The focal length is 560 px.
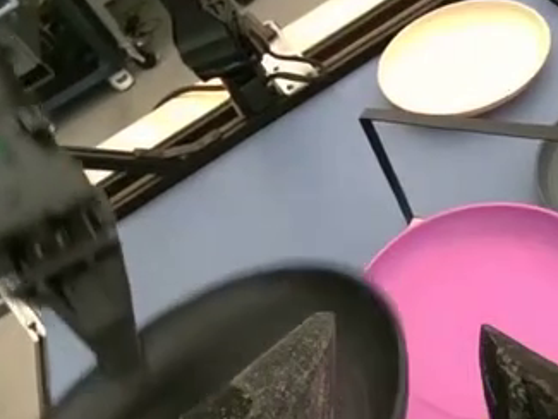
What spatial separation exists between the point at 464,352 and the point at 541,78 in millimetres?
356

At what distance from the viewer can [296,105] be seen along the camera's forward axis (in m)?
0.732

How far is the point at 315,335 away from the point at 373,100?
23.99 inches

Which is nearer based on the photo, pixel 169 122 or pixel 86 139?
pixel 169 122

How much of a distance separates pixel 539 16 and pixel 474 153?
0.190 m

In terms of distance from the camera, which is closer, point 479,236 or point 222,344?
point 222,344

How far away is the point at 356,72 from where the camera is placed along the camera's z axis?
72.1cm

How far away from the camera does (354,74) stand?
720 millimetres

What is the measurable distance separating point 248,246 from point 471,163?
25.2 centimetres

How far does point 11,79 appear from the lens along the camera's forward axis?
1.003 ft

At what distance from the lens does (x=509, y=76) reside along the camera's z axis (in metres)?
0.587

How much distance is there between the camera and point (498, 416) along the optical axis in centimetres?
8.9

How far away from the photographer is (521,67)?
1.922ft

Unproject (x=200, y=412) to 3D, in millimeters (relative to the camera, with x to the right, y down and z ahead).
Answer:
(-9, 25, 68)

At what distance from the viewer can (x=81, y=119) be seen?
2864 millimetres

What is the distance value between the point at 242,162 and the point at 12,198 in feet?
1.606

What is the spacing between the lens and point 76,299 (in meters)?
0.277

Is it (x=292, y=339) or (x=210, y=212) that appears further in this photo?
(x=210, y=212)

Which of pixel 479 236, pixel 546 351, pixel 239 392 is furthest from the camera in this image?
pixel 479 236

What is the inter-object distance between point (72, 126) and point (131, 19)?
2.045ft

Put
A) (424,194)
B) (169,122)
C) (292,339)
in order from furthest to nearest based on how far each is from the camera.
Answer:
1. (169,122)
2. (424,194)
3. (292,339)

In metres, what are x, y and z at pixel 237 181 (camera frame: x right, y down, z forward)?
(-0.048, -0.034, 0.689)

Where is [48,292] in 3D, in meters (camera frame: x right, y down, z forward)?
(-0.105, 0.039, 0.269)
